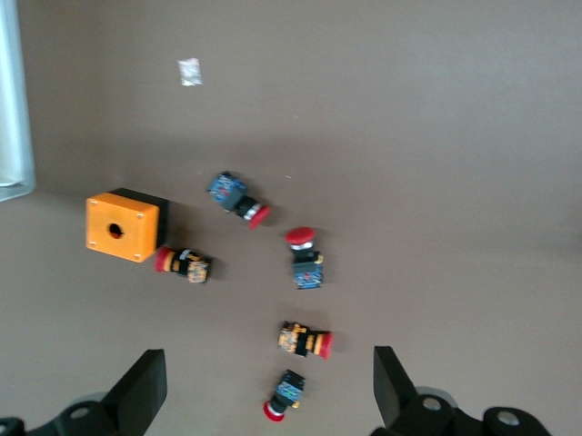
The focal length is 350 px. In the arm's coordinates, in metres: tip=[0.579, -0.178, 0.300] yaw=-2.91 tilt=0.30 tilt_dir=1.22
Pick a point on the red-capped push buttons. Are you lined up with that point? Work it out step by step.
Red-capped push buttons: pixel (308, 259)
Spot straight below the gripper: (326, 190)
Error right in the picture: about -0.019 m
Error up in the picture: about -0.085 m
Picture right, in the arm's axes = (cos(yaw), sin(yaw)) = (cos(-2.91), sin(-2.91)) = (-0.973, -0.230)
Picture up, in the arm's axes = (-sin(yaw), cos(yaw)) = (0.230, -0.973)
Move = error right * picture right + error up * picture up = -0.019 * (-0.973, -0.230) + (-0.085) * (0.230, -0.973) = (-0.001, 0.087) m
Target = tip + move = (0.579, -0.178) + (-0.001, 0.087) = (0.578, -0.091) m
Distance to move = sqrt((-0.001)^2 + 0.087^2) = 0.087 m
Lined up (within 0.02 m)? 0.087 >= 0.02, so no
